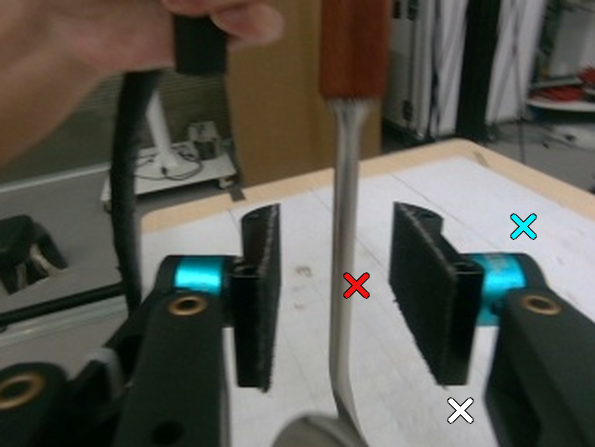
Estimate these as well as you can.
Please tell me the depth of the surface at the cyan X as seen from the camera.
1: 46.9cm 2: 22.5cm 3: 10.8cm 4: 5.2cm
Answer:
1
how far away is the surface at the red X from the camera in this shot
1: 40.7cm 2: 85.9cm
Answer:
1
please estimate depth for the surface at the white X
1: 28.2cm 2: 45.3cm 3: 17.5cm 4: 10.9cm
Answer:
1
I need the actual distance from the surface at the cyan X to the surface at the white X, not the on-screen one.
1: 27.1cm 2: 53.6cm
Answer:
1
